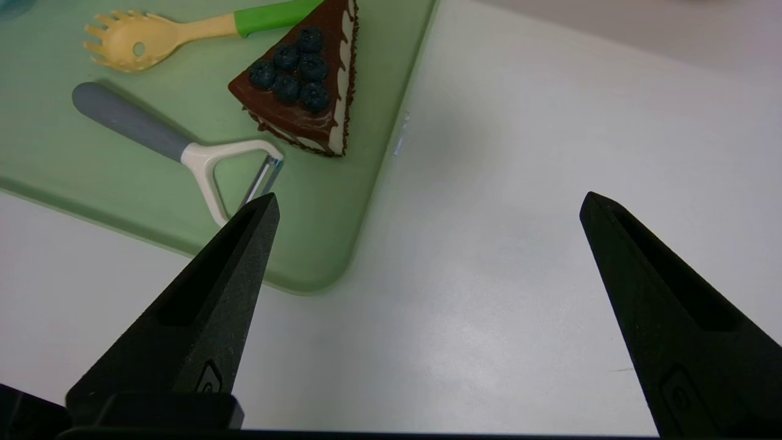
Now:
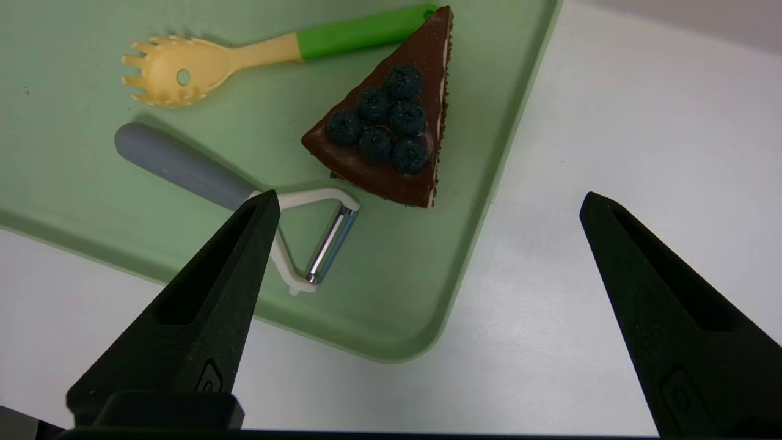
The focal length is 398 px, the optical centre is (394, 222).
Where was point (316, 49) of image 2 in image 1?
[249, 26]
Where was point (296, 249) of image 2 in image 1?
[228, 194]
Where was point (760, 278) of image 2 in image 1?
hidden
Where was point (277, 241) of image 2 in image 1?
[210, 185]
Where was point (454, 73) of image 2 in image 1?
[362, 50]
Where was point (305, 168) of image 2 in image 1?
[239, 125]
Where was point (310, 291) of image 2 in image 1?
hidden
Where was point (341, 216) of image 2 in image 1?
[267, 165]
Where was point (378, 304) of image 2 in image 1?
[298, 244]
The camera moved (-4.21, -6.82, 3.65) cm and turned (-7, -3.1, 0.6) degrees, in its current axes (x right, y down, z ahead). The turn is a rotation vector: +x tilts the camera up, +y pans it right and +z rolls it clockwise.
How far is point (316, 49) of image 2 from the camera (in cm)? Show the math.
Same point in image 1: (249, 26)
Lens distortion: small
With the camera's turn undone = (249, 26) rotated by (7, 3.1, -0.6) degrees = (261, -33)
Shift in y = -33 - 49 = -82 px
Pixels from centre = -33 - 222 = -255 px
Depth = (focal length * move down - pixels from centre * move ahead) / shift = (398 * (-6.82) - (-255) * 3.65) / (-82) = (-2714.36 - (-930.75)) / (-82) = -1783.61 / (-82) = 21.8 cm
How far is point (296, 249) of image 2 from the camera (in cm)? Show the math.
Same point in image 1: (228, 194)
Lens distortion: small
With the camera's turn undone = (228, 194) rotated by (7, 3.1, -0.6) degrees = (250, 147)
Shift in y = 147 - 249 = -102 px
Pixels from centre = 147 - 222 = -75 px
Depth = (focal length * move down - pixels from centre * move ahead) / shift = (398 * (-6.82) - (-75) * 3.65) / (-102) = (-2714.36 - (-273.75)) / (-102) = -2440.61 / (-102) = 23.9 cm
